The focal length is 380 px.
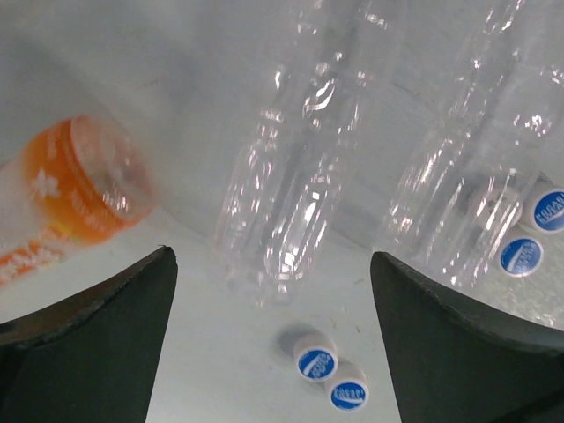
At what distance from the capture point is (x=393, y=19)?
0.692 ft

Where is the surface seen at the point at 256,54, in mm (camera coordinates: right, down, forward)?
(-15, -90, 216)

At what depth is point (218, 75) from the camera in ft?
0.721

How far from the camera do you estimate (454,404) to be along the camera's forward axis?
0.079 m

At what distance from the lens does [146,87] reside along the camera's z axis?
222mm

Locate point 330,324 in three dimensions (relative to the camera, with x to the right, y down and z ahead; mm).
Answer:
(34, 80, 266)

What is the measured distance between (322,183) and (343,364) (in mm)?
134

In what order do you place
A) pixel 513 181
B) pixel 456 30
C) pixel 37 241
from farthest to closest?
1. pixel 513 181
2. pixel 456 30
3. pixel 37 241

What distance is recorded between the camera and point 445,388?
8.3 centimetres

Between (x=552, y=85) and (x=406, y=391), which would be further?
(x=552, y=85)

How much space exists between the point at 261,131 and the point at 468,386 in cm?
18.3

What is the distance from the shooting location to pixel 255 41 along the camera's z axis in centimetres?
21.5

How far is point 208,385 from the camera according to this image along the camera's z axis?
28.2 cm

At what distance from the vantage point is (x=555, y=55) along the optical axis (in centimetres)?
21.5

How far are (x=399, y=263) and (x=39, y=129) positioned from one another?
226 millimetres

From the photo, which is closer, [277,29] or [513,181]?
[277,29]

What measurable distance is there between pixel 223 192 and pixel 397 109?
117mm
